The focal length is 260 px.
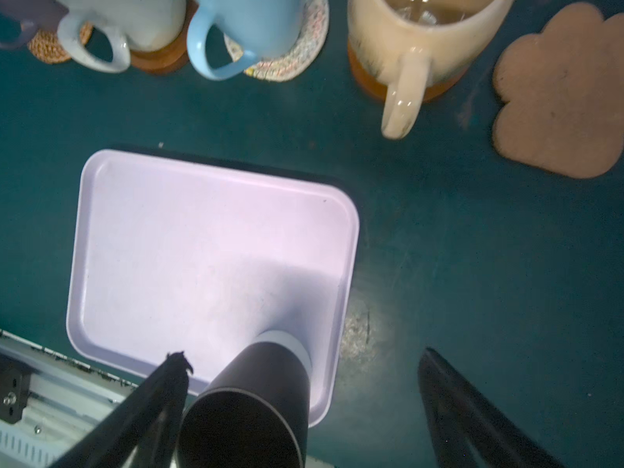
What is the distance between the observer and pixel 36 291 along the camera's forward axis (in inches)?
12.34

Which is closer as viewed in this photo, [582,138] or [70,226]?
[582,138]

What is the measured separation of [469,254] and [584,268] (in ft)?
0.283

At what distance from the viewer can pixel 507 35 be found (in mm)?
223

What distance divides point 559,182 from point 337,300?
209 mm

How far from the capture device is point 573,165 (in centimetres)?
22.3

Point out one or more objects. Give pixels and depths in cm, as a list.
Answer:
- paw-shaped cork coaster [576, 89]: 21.6 cm
- lilac cup [1, 24]: 29.2 cm
- tan woven coaster [50, 49]: 27.9 cm
- cream-white cup [123, 24]: 20.7 cm
- lilac tray [183, 243]: 27.7 cm
- brown disc [159, 61]: 25.6 cm

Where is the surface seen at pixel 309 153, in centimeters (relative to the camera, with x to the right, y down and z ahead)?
(-0.3, -7.5, 25.3)

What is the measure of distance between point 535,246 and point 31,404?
58.7 cm

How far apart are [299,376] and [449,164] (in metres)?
0.212

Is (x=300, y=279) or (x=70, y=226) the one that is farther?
(x=70, y=226)

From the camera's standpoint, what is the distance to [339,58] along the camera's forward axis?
24.2 cm

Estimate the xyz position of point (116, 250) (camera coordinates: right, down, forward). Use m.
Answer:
(-0.225, 0.018, 0.290)

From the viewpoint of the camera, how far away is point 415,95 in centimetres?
16.2

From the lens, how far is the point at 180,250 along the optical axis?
0.915 feet

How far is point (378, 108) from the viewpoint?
242 mm

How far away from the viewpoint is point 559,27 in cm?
21.4
